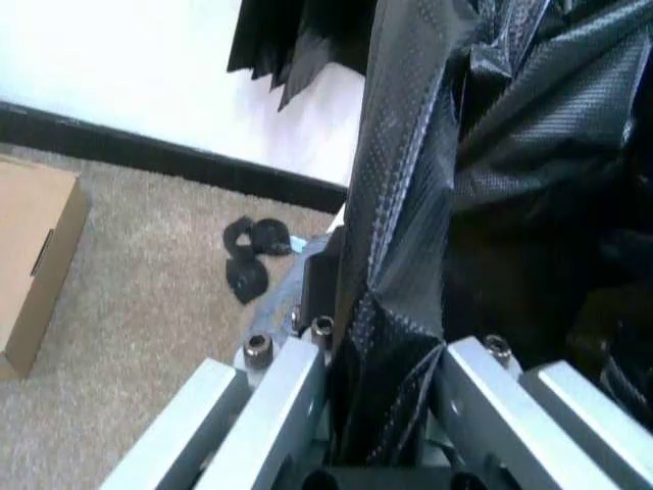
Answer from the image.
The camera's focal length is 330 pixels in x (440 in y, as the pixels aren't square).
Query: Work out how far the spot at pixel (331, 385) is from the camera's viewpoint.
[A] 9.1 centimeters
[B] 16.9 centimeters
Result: A
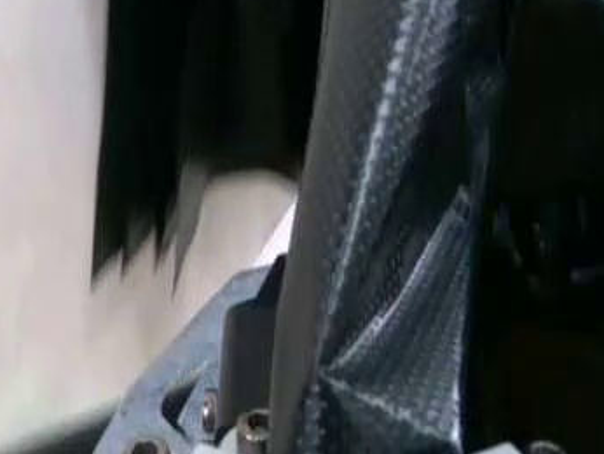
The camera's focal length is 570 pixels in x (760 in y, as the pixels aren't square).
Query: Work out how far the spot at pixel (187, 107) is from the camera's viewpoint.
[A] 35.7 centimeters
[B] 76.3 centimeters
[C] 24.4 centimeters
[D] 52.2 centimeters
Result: A
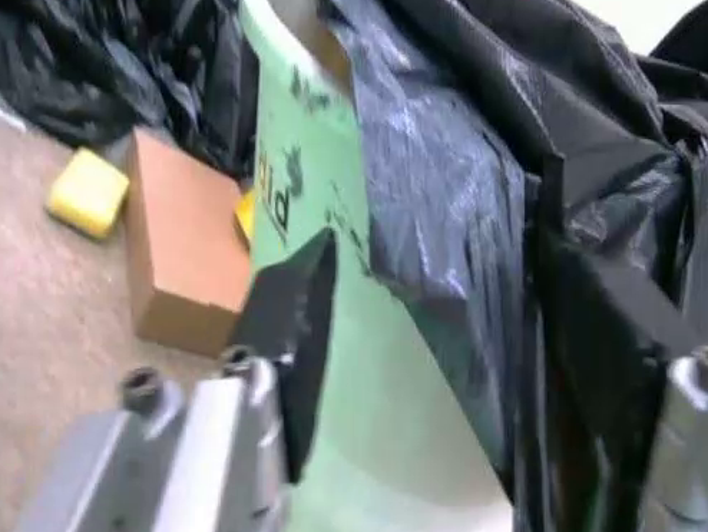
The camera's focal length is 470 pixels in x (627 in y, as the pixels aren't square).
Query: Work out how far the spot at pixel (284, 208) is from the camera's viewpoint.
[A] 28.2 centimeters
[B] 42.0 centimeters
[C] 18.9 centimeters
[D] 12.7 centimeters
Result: C
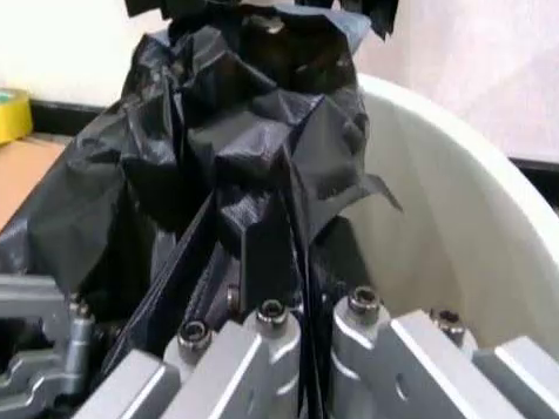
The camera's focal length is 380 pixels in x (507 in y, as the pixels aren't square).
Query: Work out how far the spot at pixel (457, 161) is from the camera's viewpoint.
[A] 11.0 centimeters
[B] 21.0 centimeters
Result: B
